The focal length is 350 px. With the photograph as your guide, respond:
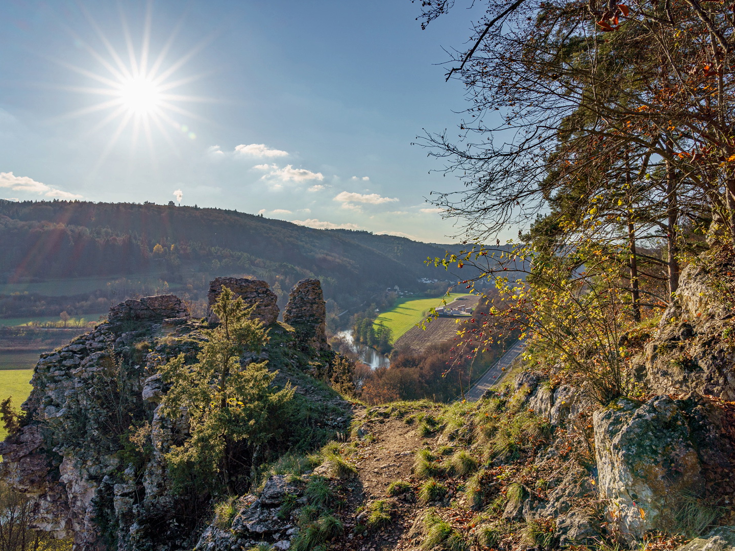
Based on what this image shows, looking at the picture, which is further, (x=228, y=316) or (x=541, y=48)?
(x=228, y=316)

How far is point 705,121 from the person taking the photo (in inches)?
145

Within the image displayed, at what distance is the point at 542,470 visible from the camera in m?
4.41

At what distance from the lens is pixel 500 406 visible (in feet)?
21.1

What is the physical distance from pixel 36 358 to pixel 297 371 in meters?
63.4

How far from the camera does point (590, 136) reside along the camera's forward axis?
14.5ft

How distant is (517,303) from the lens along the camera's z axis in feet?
16.4

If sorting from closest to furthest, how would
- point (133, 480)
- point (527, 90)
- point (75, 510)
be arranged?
point (527, 90), point (133, 480), point (75, 510)

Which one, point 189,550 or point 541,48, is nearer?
point 541,48

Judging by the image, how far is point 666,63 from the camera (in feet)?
15.6

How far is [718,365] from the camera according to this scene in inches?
139

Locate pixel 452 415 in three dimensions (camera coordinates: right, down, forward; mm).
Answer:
(1793, 2975, 7576)

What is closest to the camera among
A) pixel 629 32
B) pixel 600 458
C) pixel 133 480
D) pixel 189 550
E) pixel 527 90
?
pixel 600 458

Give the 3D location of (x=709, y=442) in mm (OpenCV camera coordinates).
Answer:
(2807, 1377, 2969)

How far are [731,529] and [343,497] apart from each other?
4517mm

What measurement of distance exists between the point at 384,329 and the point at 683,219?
61215 millimetres

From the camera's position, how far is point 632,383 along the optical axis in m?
4.14

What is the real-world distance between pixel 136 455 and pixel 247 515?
19.9 feet

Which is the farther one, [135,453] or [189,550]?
[135,453]

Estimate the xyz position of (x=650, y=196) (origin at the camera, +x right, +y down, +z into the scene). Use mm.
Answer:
(3817, -1070, 4879)

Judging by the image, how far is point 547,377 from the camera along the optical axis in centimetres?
590

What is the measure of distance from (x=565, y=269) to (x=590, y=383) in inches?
63.6

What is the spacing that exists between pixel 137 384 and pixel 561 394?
42.7 ft
